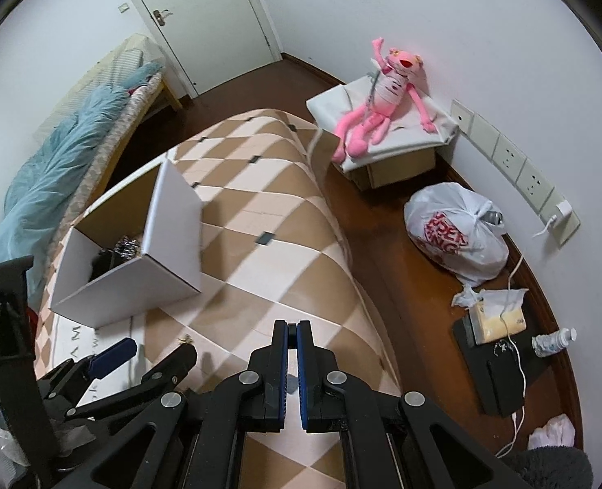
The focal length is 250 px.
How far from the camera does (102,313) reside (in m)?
0.19

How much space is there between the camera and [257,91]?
1555 millimetres

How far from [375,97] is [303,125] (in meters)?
0.41

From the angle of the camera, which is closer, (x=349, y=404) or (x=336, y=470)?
(x=349, y=404)

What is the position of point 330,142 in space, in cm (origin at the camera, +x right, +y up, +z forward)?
(5.4, 18.2, 42.1)

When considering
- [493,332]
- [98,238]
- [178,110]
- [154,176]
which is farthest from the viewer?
[178,110]

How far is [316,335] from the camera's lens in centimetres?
16.0

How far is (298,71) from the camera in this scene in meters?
1.62

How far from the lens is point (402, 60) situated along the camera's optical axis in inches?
19.69

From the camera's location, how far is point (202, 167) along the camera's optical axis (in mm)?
311

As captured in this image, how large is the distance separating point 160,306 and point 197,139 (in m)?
0.29

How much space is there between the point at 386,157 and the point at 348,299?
1.772ft

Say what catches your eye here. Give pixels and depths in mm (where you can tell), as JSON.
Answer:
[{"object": "tissue box", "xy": [496, 316], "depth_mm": 406}, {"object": "bottle", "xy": [554, 340]}, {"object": "pink plush toy", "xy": [378, 105], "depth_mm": 646}, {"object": "blue duvet", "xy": [49, 182]}, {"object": "white plastic bag", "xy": [456, 231], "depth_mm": 446}]

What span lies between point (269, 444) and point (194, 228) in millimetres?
199

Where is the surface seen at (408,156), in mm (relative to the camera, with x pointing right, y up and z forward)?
(299, 247, 624)

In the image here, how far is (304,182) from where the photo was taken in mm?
247

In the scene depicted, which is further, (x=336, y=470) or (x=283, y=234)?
(x=283, y=234)

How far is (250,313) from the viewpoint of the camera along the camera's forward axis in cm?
18.1
